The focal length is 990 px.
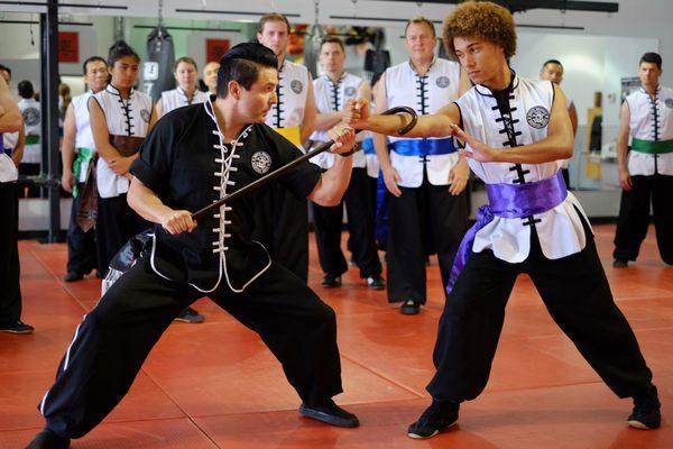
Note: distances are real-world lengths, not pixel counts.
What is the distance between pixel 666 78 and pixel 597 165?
1242 millimetres

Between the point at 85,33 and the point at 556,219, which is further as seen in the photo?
the point at 85,33

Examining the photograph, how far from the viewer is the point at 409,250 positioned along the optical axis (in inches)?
227

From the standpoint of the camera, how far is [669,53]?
438 inches

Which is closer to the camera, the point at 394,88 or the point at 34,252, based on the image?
the point at 394,88

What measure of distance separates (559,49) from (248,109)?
8031 millimetres

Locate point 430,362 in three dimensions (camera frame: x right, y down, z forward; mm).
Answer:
(435, 638, 4586)

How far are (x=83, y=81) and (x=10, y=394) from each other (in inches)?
231

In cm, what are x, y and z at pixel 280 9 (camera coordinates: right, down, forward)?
(-53, -207, 951)

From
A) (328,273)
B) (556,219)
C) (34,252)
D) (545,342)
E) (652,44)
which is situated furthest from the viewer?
(652,44)

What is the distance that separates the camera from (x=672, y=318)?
574cm

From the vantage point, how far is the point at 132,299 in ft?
10.5

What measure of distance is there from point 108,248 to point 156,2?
13.4 feet

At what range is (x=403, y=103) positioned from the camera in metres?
5.71

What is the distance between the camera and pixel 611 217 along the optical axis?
456 inches

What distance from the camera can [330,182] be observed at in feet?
11.2

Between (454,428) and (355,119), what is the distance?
121cm

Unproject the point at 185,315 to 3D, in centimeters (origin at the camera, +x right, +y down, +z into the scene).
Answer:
(-85, 52, 559)

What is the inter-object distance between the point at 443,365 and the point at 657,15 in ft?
28.6

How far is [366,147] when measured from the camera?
8047mm

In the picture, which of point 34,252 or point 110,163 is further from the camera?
point 34,252

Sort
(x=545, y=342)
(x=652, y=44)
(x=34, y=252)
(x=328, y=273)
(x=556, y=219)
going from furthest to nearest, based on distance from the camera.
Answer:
(x=652, y=44), (x=34, y=252), (x=328, y=273), (x=545, y=342), (x=556, y=219)

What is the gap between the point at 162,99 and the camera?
285 inches
